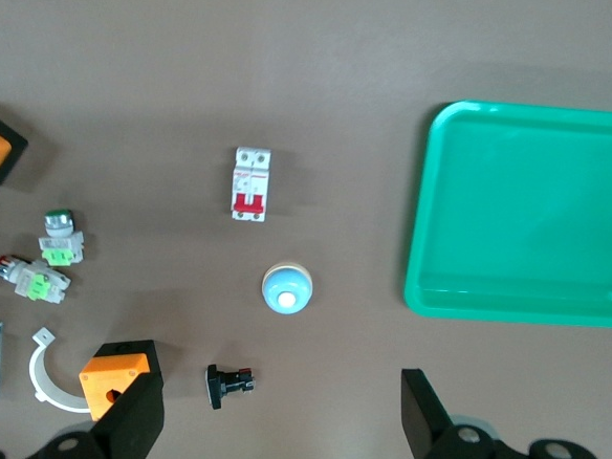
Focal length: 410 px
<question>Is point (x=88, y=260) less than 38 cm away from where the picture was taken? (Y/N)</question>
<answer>N</answer>
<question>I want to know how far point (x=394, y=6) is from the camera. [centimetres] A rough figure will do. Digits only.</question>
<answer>43</answer>
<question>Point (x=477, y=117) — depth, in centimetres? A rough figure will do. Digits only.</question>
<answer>45</answer>
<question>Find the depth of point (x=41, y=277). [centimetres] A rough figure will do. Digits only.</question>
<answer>49</answer>
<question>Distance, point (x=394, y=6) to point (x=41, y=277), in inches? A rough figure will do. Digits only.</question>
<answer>20</answer>
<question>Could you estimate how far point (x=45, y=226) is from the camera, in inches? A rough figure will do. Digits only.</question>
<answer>19</answer>
